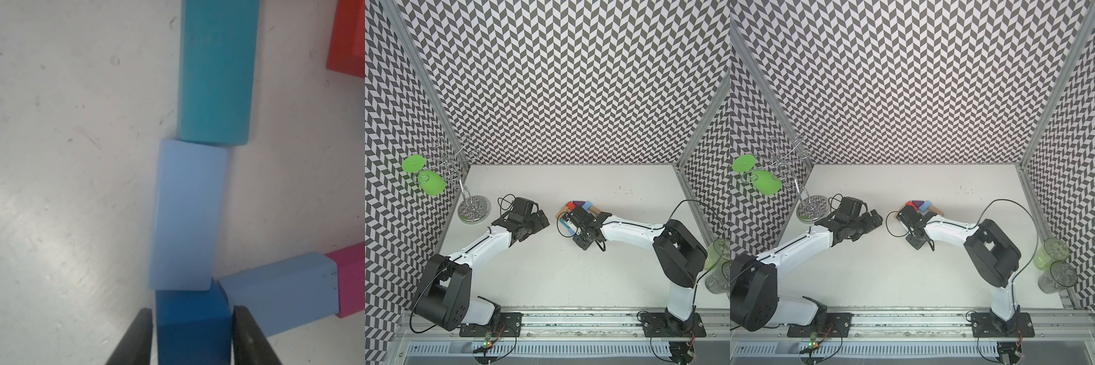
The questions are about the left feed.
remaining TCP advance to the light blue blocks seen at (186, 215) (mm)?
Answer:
12 millimeters.
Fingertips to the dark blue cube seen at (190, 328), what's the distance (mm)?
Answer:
17 millimeters.
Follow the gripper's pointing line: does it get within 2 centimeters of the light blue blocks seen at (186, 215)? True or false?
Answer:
False.
